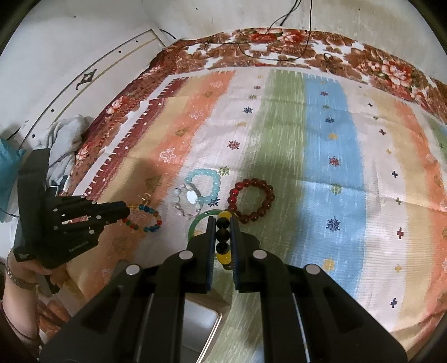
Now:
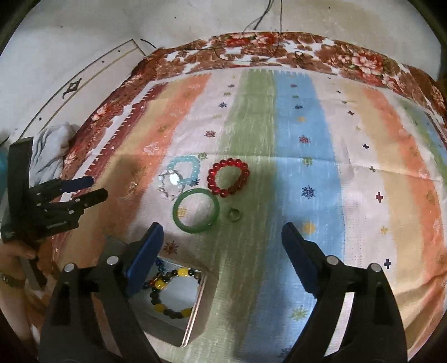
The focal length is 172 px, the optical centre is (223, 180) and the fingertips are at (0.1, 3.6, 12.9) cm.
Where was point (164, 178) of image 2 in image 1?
[180, 192]
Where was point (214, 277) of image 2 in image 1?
[227, 306]
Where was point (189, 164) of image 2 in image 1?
[208, 179]
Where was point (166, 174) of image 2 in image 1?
[183, 188]
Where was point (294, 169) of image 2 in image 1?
[321, 198]
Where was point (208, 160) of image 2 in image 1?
[230, 177]
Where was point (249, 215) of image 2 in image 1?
[269, 247]
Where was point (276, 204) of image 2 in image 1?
[299, 237]
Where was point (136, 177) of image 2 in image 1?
[149, 187]
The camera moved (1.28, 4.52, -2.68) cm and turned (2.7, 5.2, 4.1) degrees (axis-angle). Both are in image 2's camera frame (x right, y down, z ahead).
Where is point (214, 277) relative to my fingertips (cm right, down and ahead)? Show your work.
Same point in image 1: (227, 306)
Lens distortion: too large to triangulate
Depth by eye ≈ 18.8 cm
Right of the camera ≈ -1.1 cm
Down from the camera ≈ 12.0 cm
From the fingertips = (right, down, depth) - fingertips = (-1.1, 12.0, 18.8) - (0.1, 3.6, 12.9) = (-1.2, 8.4, 5.9) cm
Would closing now pinch that exact spot? no
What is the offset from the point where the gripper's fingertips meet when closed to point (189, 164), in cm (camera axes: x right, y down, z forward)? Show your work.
Same point in image 1: (208, 179)
Lens distortion: small
With the camera's turn undone = (208, 179) rotated by (-2.7, -5.2, -4.1) degrees = (192, 189)
Shift in y = 189 - 164 = 25 px
Pixels from centre = 189 - 180 = 9 px
Depth = (focal length * move down - pixels from centre * move ahead) / shift = (172 * 4.52 - 9 * (-2.68)) / 25 = (777.44 - (-24.12)) / 25 = 801.56 / 25 = 32.1 cm
Right of the camera ≈ -6.5 cm
Down from the camera ≈ -3.0 cm
From the fingertips = (right, down, depth) - fingertips = (-6.5, -3.0, 32.1) - (0.1, 3.6, 12.9) = (-6.6, -6.6, 19.2) cm
Would closing now pinch that exact spot? no
